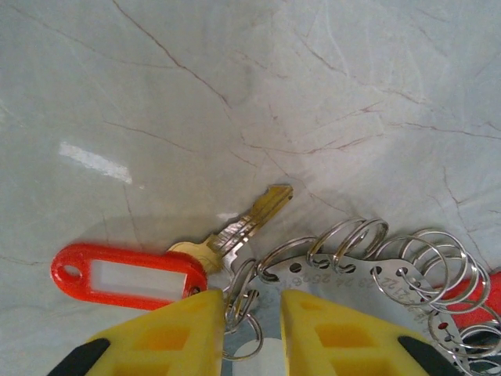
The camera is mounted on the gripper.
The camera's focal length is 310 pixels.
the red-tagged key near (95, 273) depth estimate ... 0.100 meters
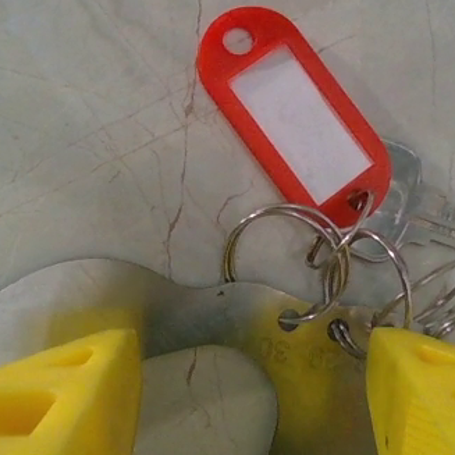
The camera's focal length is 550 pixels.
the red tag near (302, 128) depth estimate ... 0.109 meters
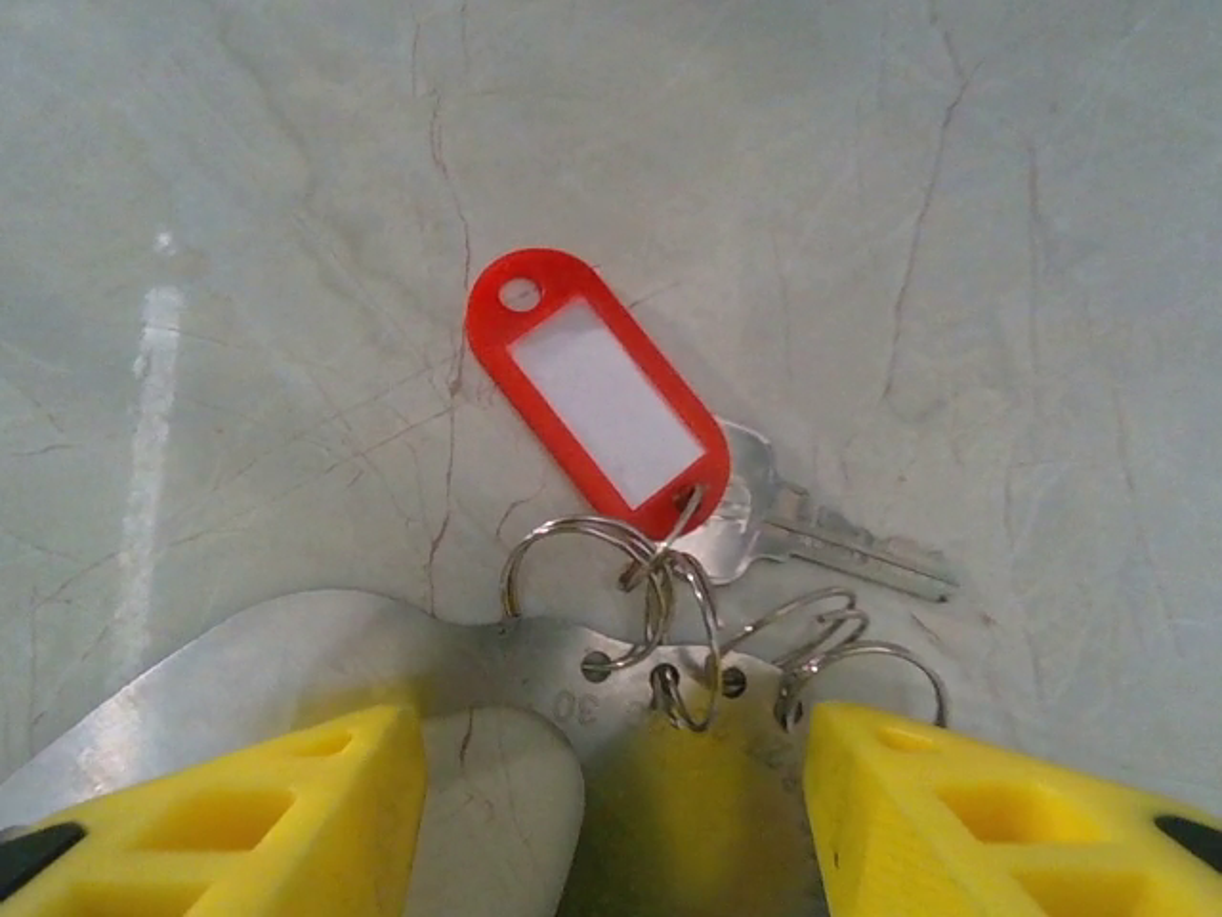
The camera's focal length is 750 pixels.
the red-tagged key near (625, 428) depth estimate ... 0.111 meters
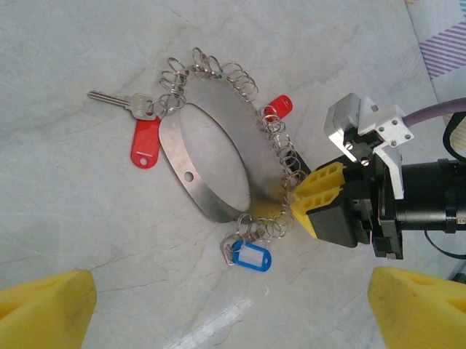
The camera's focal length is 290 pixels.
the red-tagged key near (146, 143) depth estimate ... 0.233 meters
